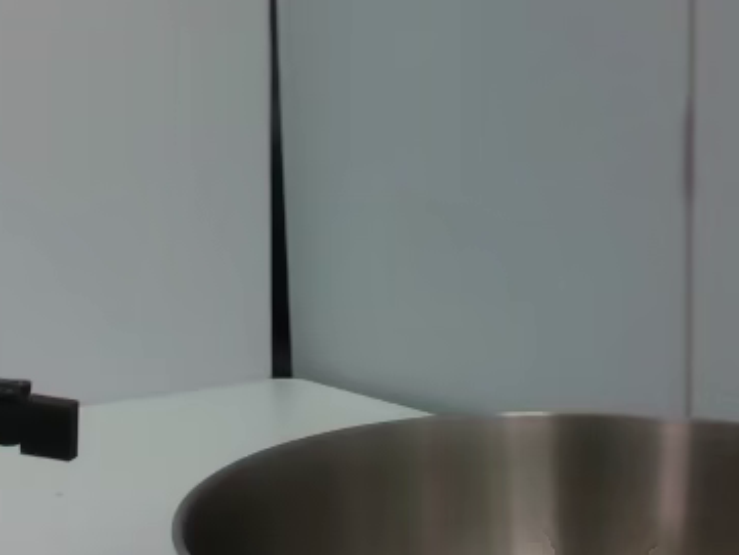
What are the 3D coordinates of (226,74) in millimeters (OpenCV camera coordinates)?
(-113, -160, 971)

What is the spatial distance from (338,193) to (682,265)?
0.333 metres

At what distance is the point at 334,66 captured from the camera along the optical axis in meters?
0.945

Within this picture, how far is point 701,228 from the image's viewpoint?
0.685m

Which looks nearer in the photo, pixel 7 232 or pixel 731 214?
pixel 731 214

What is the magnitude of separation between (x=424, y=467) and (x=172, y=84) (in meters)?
0.587

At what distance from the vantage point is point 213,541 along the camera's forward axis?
0.347 metres

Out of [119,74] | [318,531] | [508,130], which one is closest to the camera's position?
[318,531]

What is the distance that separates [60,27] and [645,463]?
60.9cm

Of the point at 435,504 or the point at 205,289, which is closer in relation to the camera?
the point at 435,504

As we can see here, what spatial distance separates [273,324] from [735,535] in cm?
66.7

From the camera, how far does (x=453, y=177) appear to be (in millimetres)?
847

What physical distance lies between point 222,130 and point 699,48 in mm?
420

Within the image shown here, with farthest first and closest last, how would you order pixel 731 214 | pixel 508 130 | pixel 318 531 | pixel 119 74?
pixel 119 74 > pixel 508 130 > pixel 731 214 > pixel 318 531

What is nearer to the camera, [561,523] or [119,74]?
[561,523]

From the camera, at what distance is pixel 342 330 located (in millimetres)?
982

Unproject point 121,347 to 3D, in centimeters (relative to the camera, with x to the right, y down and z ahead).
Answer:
(-19.2, 5.4, 94.8)

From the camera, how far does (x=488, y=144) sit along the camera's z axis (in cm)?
81.4

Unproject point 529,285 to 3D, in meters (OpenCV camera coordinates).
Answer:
(0.101, 0.005, 0.799)

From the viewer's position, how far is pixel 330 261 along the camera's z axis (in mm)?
983

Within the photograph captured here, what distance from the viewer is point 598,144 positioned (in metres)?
0.737

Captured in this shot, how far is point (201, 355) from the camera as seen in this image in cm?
99.3

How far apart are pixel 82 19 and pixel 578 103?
0.372 m
